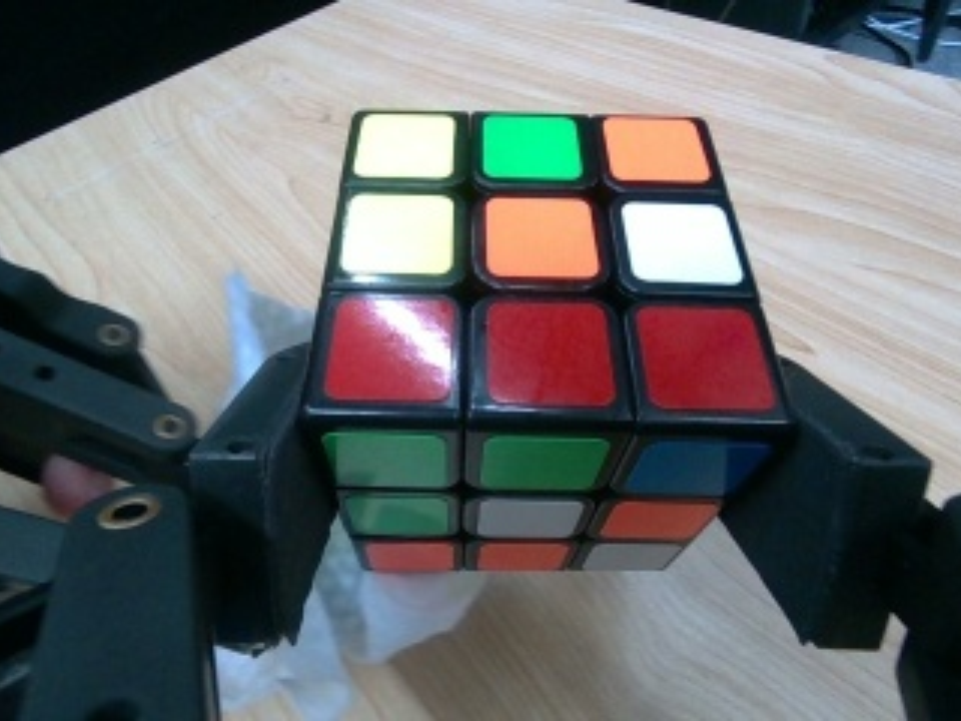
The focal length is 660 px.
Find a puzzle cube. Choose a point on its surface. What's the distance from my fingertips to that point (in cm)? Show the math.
Where the fingertips would meet: at (510, 398), depth ≈ 11.2 cm
Puzzle cube: at (545, 413), depth ≈ 6.6 cm
Forward = object depth - fingertip depth = 6.6 - 11.2 = -4.6 cm
Right of the fingertips ≈ 0.0 cm
Down from the fingertips ≈ -0.1 cm
Total distance = √(forward² + right² + down²) = √((-4.6)² + 0.0² + (-0.1)²) = 4.6 cm
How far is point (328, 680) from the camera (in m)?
0.161
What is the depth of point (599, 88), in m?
0.338
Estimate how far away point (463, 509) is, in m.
0.083
